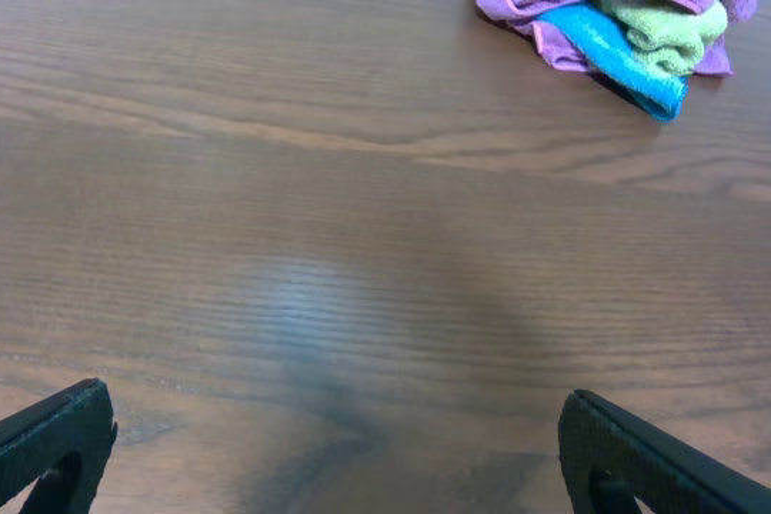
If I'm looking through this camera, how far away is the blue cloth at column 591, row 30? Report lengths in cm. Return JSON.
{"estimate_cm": 37.3}

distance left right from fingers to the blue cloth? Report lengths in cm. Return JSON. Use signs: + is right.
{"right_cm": 20.8}

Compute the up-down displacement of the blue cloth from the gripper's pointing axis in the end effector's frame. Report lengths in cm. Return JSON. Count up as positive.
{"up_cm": 8.2}

